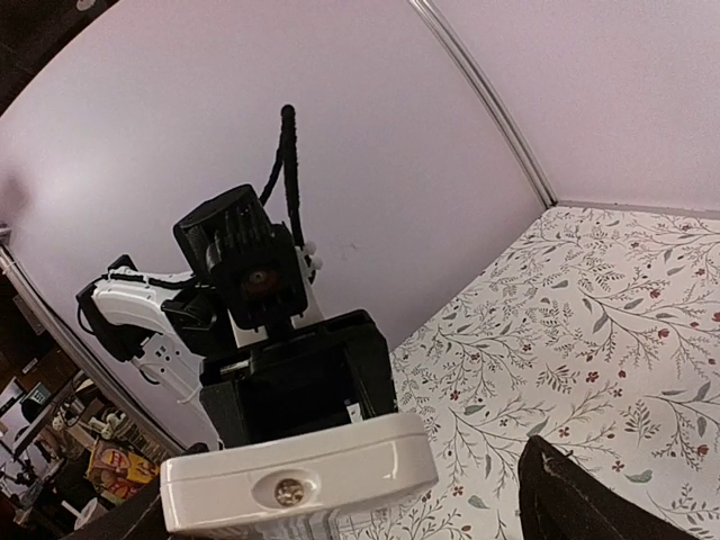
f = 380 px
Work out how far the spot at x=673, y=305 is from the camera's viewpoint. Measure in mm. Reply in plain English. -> The estimated depth of the spot at x=673, y=305 from the camera is 373 millimeters.
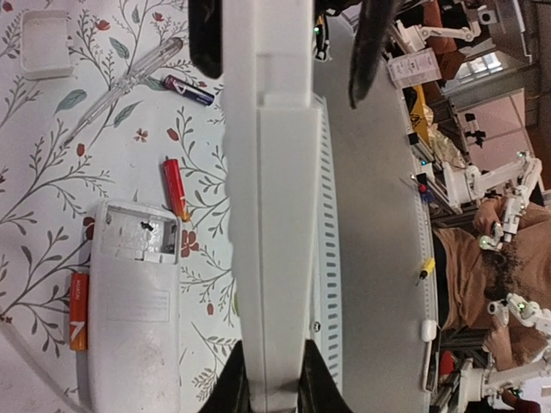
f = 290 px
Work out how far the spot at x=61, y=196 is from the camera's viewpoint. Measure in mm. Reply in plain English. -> The estimated depth of the spot at x=61, y=196 from the camera is 139 millimeters.
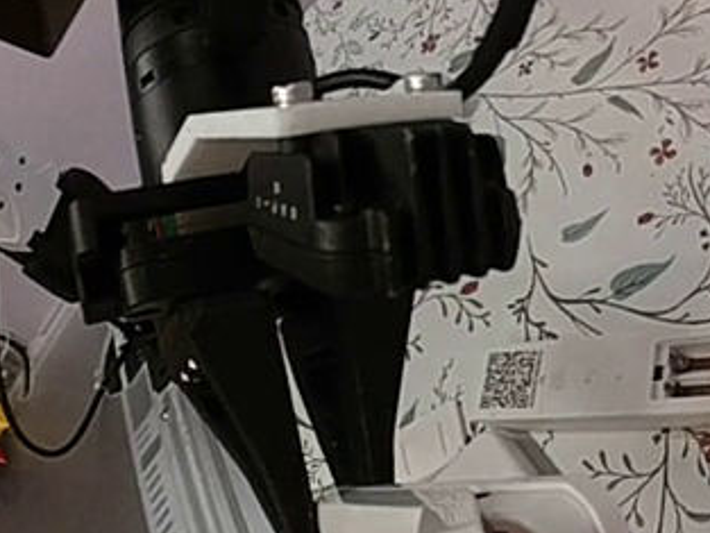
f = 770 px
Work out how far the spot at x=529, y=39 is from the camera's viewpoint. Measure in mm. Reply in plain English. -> The estimated depth of the spot at x=529, y=39 from the camera is 453 millimeters.
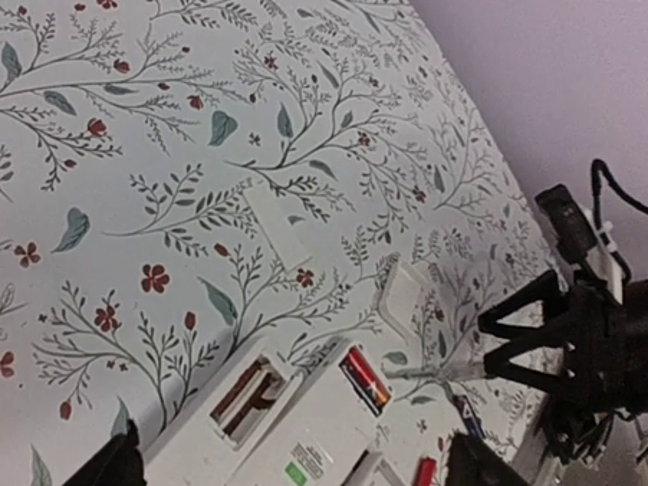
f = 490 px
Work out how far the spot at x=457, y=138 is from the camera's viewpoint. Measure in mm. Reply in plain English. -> The estimated depth of the spot at x=457, y=138 from the camera is 562 millimeters.
